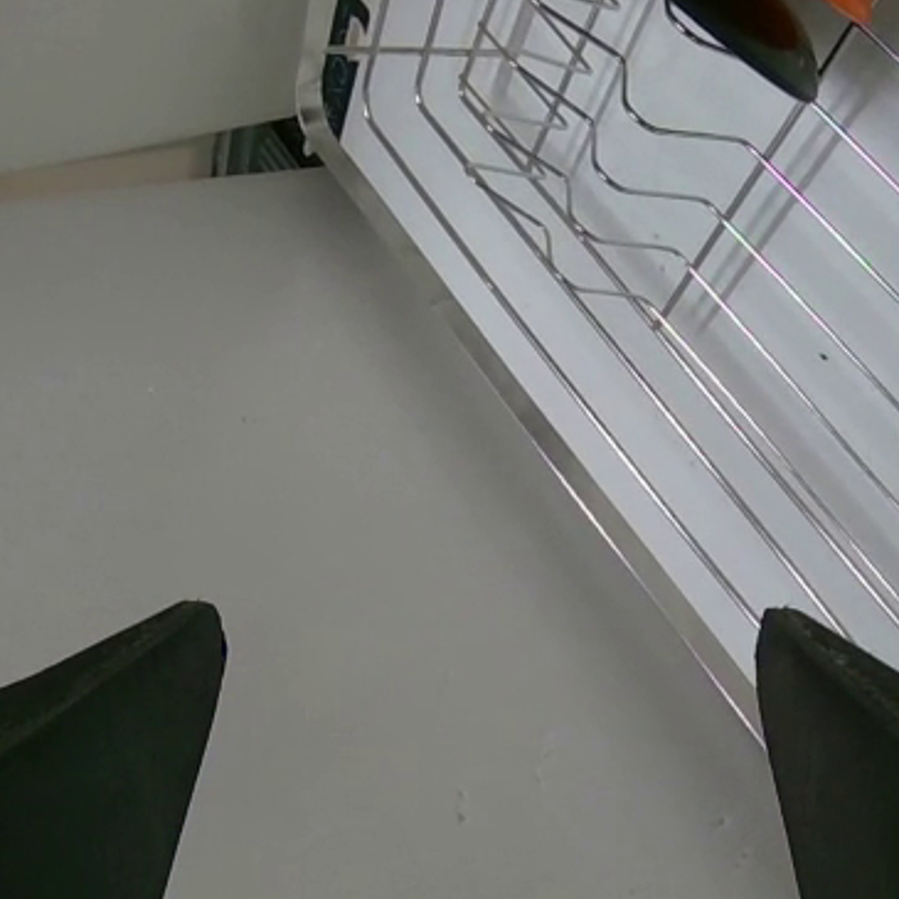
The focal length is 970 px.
[INFO] the black plate at (735,30) range from camera: 10.8 in
[INFO] left or right the black plate at (735,30): right
